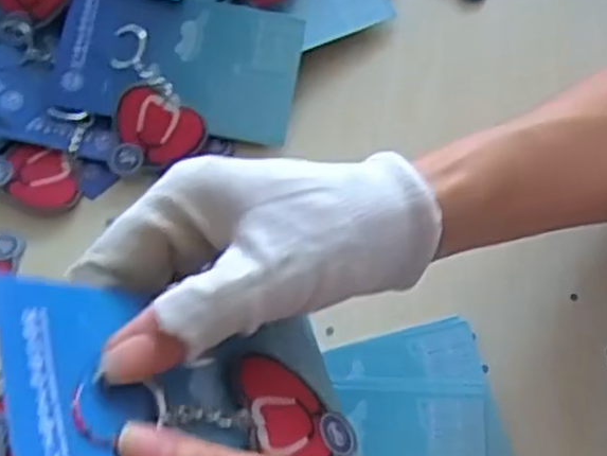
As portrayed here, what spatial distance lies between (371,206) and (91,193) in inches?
9.02

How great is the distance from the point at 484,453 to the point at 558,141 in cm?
14.8

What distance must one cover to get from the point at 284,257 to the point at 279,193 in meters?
0.024

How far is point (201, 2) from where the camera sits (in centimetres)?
45.5

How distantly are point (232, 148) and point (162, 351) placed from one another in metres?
0.235

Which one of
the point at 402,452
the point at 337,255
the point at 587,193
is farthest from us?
the point at 402,452

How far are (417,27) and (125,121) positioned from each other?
0.626ft

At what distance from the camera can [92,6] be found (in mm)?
454

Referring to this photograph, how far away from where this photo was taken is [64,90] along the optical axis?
17.55 inches

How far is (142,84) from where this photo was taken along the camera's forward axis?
44.4 centimetres

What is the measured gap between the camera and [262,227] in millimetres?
246

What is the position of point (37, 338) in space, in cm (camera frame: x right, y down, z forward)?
(-7.3, 3.0, 21.7)

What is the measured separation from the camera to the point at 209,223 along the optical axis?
25.4 cm

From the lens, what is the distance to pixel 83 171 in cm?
44.1

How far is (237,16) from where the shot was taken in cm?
45.6

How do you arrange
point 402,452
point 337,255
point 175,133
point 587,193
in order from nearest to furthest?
point 337,255, point 587,193, point 402,452, point 175,133

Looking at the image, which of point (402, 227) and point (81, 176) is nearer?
point (402, 227)

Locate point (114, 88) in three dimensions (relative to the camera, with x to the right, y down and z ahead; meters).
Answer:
(-0.107, -0.079, 0.445)

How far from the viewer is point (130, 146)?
435 millimetres

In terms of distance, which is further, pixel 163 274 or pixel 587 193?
pixel 587 193

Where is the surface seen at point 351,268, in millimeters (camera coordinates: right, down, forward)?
(16, 13, 252)

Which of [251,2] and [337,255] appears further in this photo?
[251,2]

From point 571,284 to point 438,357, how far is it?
0.083 metres
